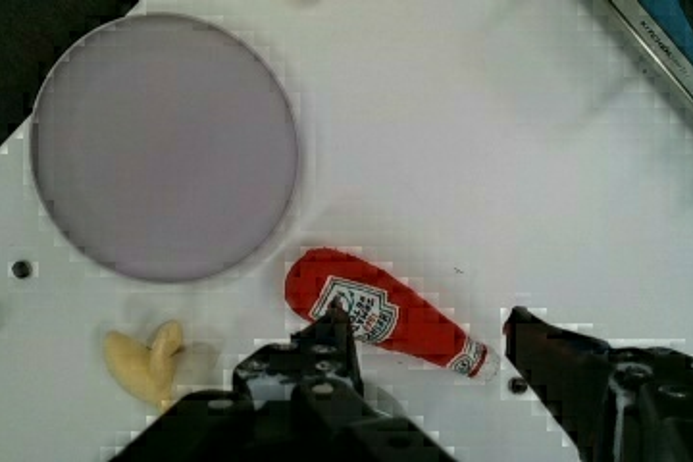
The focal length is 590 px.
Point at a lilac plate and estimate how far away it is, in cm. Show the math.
Location: (164, 145)
Endpoints: (31, 148), (297, 148)
Size in pixels = 297 - 31 = 266 px
True size ≈ 23.5 cm
Distance from the camera = focal length × true size / size in pixels = 590 × 23.5 / 266 = 52.1 cm
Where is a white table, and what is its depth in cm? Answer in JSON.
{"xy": [497, 145], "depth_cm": 55.8}
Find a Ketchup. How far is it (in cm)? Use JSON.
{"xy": [385, 314], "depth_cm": 52.4}
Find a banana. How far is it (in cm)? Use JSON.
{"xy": [145, 357], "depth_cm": 53.8}
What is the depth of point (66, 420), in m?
0.546
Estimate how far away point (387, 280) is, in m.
0.532
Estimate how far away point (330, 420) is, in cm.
9.6
